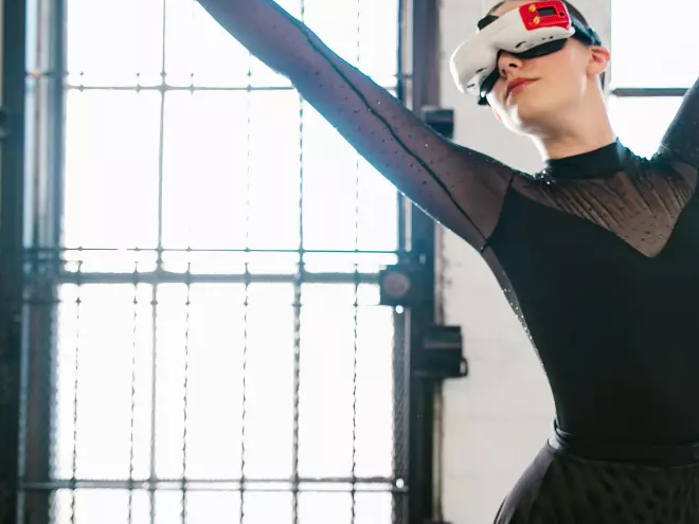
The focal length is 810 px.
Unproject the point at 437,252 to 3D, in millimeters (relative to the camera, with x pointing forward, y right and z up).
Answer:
(1599, 176, 20)

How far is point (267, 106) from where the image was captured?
170 centimetres

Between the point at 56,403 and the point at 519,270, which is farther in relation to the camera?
the point at 56,403

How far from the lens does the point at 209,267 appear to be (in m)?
1.72

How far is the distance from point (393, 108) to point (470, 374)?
2.54 ft

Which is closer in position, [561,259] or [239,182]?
[561,259]

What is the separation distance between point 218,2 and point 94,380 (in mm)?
1062

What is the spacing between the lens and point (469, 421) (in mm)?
1623

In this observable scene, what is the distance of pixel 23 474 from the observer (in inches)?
67.5

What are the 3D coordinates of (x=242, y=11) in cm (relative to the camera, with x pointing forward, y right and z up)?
(96, -13, 30)

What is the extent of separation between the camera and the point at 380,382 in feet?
5.69

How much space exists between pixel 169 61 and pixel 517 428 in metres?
1.04

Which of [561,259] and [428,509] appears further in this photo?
[428,509]

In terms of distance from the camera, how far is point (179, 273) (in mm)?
1717

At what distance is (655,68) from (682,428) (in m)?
0.98

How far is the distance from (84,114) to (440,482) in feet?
3.45

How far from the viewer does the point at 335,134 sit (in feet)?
5.56

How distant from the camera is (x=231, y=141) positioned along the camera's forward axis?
1720 millimetres

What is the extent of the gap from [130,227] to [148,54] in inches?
14.5

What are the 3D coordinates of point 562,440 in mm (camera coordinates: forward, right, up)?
(1006, 264, -219)

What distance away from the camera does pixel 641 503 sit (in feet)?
3.08
